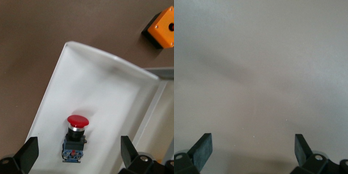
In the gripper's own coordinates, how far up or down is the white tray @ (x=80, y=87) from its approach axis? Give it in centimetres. up 5
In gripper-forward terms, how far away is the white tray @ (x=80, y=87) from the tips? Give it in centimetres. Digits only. 10
